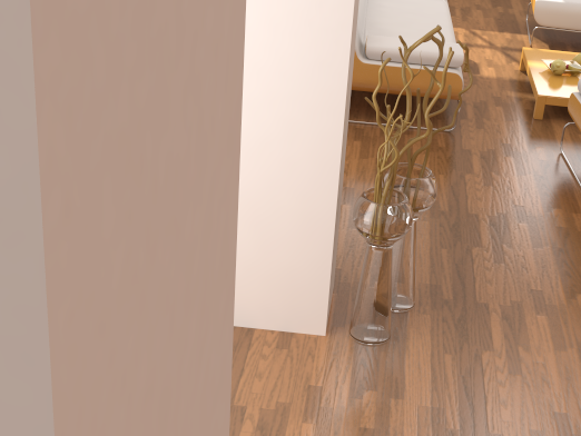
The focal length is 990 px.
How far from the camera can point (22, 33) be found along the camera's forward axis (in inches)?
14.4

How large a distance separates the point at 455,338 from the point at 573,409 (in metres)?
0.52

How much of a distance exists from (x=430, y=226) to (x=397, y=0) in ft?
8.72

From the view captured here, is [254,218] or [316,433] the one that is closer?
[316,433]

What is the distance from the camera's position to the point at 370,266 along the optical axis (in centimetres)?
334

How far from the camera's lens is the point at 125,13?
1.59ft

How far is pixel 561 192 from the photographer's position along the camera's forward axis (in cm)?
473

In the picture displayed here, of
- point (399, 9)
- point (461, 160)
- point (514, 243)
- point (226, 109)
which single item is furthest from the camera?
point (399, 9)

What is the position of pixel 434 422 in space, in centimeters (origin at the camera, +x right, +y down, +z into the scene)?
(45, 64, 306)

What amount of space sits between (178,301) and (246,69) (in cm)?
245

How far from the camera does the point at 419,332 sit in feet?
11.6

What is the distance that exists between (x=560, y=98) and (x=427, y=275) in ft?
7.08

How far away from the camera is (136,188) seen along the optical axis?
543 millimetres

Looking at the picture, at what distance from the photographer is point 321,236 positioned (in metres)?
3.31

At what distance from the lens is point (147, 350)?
62 cm

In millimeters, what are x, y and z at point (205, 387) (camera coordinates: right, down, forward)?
(-73, 147, 862)

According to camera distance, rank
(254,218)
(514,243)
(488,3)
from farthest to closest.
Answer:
1. (488,3)
2. (514,243)
3. (254,218)

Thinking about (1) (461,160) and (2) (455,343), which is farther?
(1) (461,160)

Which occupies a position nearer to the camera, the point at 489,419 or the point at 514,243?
the point at 489,419

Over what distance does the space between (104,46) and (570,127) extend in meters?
5.42

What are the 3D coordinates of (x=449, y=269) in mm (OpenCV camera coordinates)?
(642, 210, 3963)

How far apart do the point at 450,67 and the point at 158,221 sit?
4.84m

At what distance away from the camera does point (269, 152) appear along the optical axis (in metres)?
3.20
